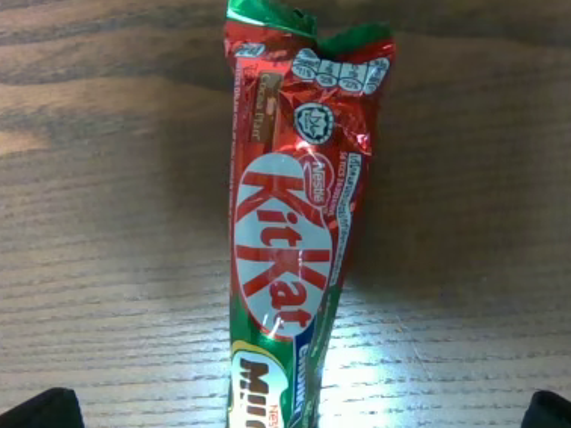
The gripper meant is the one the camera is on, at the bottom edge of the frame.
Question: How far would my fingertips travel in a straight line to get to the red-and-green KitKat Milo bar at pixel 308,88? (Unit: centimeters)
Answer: My estimate: 6.6 centimeters.

